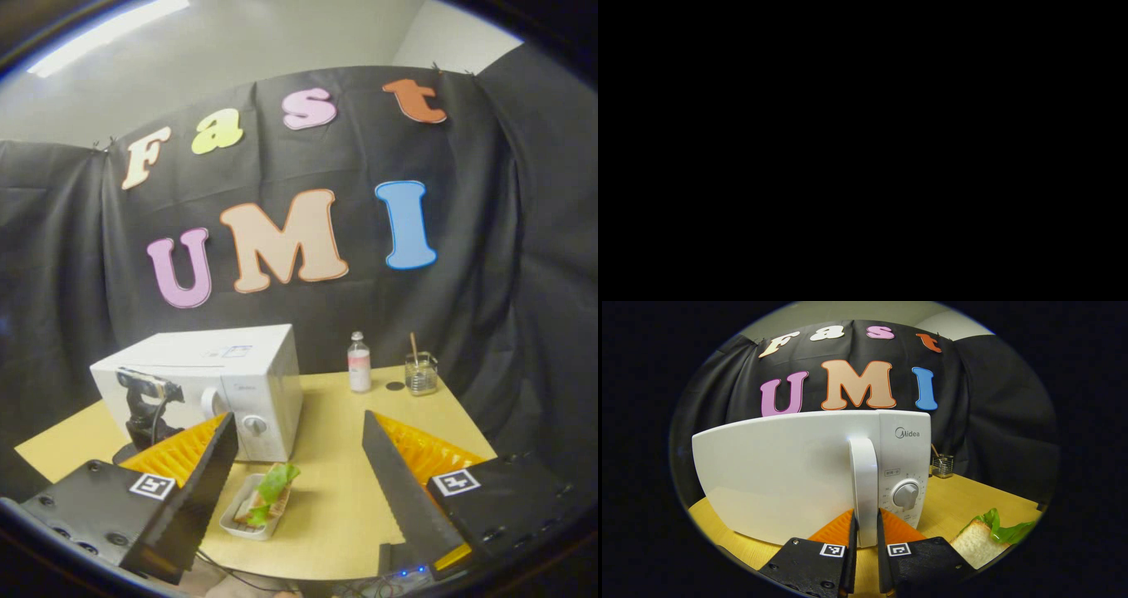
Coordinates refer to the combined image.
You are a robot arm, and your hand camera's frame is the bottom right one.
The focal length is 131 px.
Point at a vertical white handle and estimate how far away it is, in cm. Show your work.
Pixel: (864, 482)
Opposite edges: (853, 491), (878, 489)
Span in pixels = √((878 − 853)² + (491 − 489)²) = 25 px
Physical span ≈ 2.0 cm
Depth = focal length × physical span ÷ span in pixels = 131 × 2.0 ÷ 25 = 10.5 cm
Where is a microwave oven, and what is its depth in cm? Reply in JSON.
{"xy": [783, 474], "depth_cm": 11.4}
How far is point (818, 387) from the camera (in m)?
0.497
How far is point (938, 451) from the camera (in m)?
0.669
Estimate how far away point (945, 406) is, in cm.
60.7
